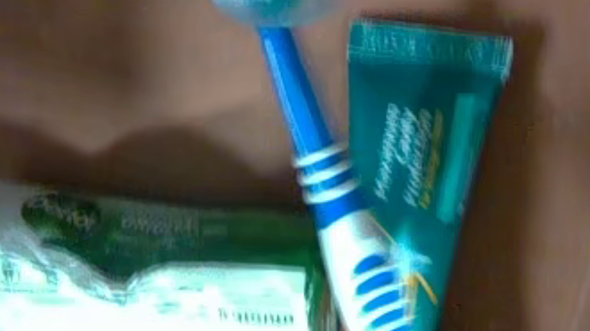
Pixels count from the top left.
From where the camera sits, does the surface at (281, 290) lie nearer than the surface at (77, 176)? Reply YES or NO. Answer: YES
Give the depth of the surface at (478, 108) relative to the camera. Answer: Its depth is about 0.120 metres.
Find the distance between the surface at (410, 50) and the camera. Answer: 0.119 metres.
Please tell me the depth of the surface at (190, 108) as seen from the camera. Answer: The camera is 0.143 metres from the surface at (190, 108).
